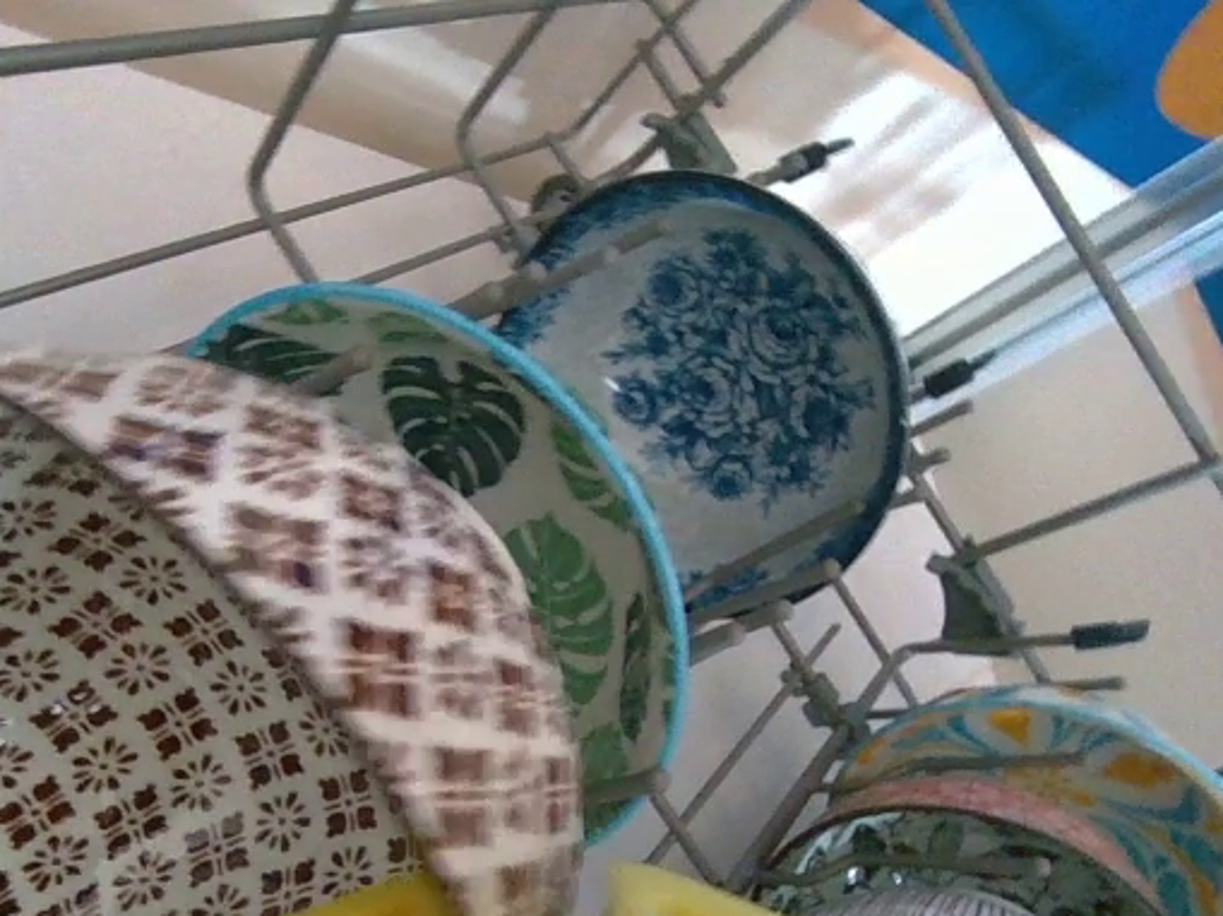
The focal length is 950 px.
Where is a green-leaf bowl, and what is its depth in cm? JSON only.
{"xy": [556, 530], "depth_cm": 20.6}
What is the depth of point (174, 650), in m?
0.14
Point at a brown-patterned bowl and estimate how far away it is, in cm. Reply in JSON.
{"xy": [75, 722], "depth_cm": 14.6}
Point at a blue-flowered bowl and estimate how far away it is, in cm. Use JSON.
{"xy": [748, 385], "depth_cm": 27.8}
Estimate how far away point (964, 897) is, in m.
0.23
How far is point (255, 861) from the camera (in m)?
0.14
